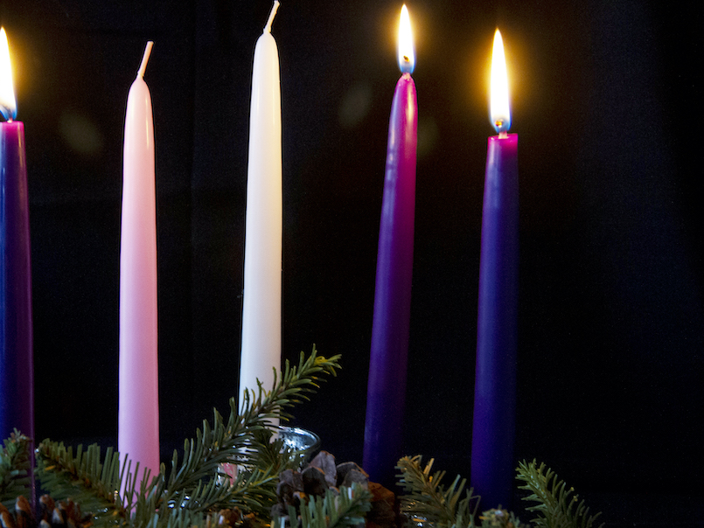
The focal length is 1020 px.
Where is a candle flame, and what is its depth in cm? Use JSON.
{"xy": [499, 88], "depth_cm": 56.7}
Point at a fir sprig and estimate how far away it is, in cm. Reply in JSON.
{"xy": [237, 434], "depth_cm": 50.8}
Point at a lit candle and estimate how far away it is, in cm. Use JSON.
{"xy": [391, 278], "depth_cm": 53.6}
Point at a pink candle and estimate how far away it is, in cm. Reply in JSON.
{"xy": [137, 284], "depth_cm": 57.0}
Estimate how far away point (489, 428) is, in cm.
51.9
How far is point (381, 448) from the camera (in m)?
0.54
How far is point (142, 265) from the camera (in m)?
0.57
